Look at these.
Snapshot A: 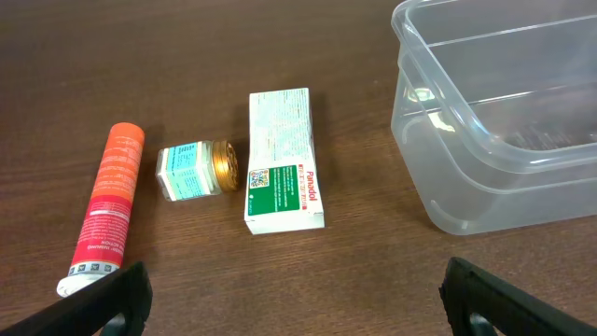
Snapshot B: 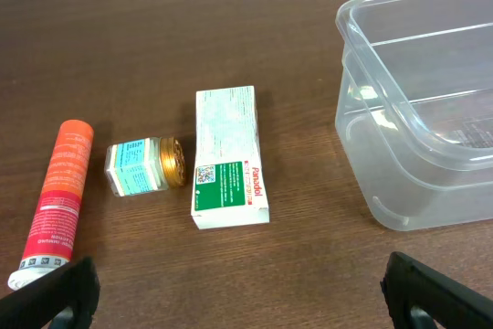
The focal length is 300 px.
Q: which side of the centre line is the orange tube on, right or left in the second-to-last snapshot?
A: Left
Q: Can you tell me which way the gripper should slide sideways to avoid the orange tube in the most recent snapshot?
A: Right
